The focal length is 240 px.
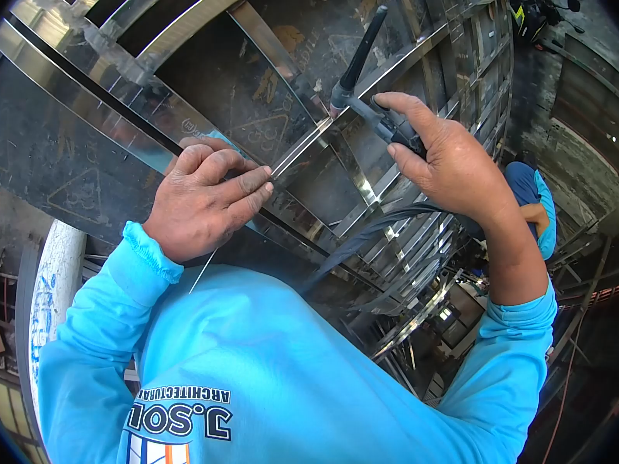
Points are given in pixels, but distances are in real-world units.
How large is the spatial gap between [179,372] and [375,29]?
12.67 inches

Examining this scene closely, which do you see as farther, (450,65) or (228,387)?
(450,65)

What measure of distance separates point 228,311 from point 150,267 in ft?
0.32

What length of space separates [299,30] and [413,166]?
0.22 metres

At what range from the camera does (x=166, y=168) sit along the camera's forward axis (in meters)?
0.20

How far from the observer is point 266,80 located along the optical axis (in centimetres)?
25.0

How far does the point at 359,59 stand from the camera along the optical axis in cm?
17.8

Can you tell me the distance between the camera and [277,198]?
317 mm

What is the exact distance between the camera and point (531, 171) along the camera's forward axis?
814 mm

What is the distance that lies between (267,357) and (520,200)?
134.7 centimetres

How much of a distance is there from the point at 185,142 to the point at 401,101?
8.35 inches

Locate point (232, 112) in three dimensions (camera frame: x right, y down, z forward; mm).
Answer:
(-94, -146, 254)

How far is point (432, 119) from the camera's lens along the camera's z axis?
0.17 m

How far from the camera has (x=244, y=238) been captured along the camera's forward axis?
1.286 ft

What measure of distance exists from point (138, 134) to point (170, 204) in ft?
0.25

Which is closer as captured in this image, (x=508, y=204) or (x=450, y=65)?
(x=508, y=204)

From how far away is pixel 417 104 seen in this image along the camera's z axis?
0.17 m

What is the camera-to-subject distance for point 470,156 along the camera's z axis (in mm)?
159

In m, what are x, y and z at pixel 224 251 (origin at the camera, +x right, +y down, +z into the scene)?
(-0.140, 0.033, 0.379)

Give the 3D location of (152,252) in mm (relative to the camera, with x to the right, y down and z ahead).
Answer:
(-154, 21, 197)
